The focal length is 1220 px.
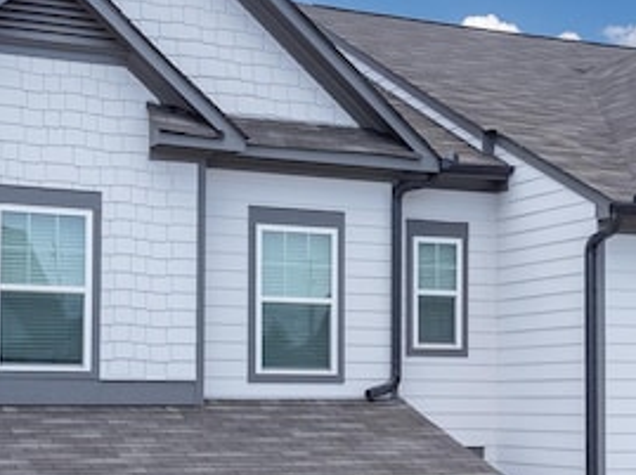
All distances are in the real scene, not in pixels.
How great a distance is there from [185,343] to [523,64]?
8522 millimetres

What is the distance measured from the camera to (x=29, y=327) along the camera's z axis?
11.3m

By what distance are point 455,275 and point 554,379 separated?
5.78ft

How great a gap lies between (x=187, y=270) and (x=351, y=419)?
7.51ft

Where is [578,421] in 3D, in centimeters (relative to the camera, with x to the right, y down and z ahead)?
(271, 193, 1271)

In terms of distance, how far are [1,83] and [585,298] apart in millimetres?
6238

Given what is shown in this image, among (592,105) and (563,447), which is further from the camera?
(592,105)

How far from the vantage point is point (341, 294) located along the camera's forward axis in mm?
13043

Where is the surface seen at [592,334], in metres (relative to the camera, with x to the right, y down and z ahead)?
(2.81, 1.00, 12.61)

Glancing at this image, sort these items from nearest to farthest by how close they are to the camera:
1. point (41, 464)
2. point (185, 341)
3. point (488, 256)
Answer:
point (41, 464), point (185, 341), point (488, 256)

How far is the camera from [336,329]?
13005 millimetres

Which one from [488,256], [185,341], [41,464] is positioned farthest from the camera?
[488,256]

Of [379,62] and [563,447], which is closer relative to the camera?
[563,447]

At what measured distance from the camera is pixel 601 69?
1876 centimetres

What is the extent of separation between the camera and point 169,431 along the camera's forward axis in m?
11.2

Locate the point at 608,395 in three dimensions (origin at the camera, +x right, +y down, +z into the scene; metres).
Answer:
(2.98, 1.63, 12.54)

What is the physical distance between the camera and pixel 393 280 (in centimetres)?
1335

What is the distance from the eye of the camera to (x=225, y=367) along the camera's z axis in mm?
12437

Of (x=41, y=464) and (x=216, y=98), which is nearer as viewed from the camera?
(x=41, y=464)

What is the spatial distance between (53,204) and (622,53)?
11776mm

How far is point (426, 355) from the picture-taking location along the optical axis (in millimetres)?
13814

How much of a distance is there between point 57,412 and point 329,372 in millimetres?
3110

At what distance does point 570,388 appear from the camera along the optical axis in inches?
507
